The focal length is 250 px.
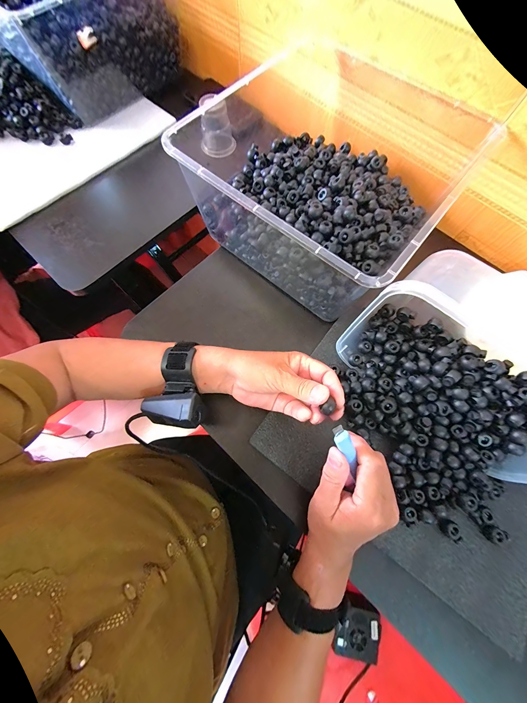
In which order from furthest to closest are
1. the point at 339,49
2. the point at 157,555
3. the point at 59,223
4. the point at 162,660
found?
the point at 59,223, the point at 339,49, the point at 157,555, the point at 162,660

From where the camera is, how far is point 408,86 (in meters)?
0.332

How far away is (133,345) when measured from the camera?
0.294m

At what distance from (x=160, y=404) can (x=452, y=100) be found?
507 mm

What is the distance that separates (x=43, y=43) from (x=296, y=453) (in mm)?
704

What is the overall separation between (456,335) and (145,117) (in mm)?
650

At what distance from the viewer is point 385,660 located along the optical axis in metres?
0.462

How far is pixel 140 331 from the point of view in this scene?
357 millimetres

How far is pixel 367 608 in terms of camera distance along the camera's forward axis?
44.5 cm

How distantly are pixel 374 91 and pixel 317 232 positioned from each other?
254mm

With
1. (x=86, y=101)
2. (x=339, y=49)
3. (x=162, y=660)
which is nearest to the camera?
(x=162, y=660)

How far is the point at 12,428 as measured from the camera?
8.32 inches

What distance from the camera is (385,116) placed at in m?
0.372

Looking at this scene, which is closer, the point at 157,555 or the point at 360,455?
the point at 360,455

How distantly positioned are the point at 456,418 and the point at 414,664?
1.753 feet

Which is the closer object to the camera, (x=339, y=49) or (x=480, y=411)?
(x=480, y=411)

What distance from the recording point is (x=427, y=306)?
302 mm

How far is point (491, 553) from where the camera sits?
0.273 metres

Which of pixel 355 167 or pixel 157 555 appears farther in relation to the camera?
pixel 355 167

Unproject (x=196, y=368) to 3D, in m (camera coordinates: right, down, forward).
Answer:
(-0.074, 0.019, 0.276)

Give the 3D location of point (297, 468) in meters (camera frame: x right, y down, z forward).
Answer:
(0.041, 0.140, 0.298)

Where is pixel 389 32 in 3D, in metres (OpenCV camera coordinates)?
(0.158, -0.399, 0.312)

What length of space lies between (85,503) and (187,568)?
14.0 centimetres
